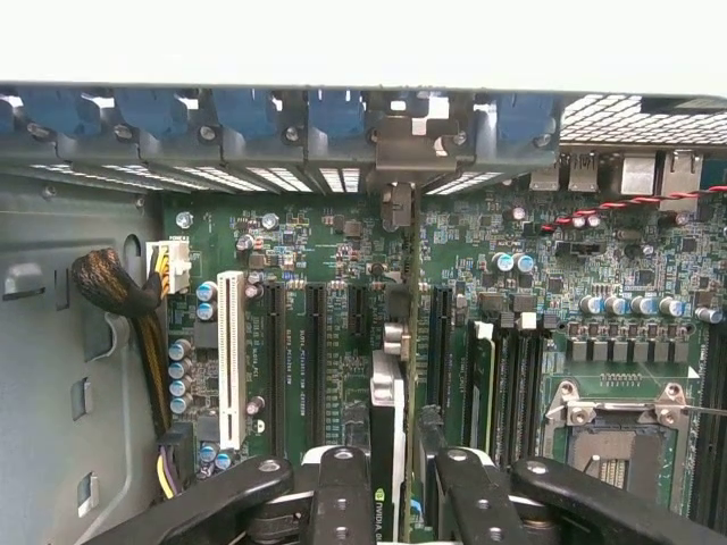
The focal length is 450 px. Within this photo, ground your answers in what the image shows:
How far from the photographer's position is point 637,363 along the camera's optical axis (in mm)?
231

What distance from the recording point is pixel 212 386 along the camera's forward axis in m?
0.230

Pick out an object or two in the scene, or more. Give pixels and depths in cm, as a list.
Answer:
- gpu [387, 447]: 15.8 cm

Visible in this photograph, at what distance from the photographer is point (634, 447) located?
23.5 centimetres

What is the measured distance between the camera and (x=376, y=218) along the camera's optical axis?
22.2 cm

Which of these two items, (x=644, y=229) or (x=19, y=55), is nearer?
(x=19, y=55)

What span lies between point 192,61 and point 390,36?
0.031 m

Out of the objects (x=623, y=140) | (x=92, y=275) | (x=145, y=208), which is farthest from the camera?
(x=145, y=208)

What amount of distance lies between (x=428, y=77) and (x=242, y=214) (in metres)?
0.167

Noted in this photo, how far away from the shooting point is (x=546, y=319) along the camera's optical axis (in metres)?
0.209

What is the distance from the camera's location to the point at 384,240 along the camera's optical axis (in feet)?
0.732

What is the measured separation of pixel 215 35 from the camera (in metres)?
0.068

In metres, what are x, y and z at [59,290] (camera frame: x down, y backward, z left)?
(0.004, -0.156, 0.107)

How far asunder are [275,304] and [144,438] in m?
0.093

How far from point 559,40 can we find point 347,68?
33mm

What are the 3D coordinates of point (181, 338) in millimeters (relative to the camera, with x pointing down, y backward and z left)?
(31, -227, 92)

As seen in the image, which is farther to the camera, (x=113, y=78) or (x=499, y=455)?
(x=499, y=455)

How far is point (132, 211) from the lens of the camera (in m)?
0.205
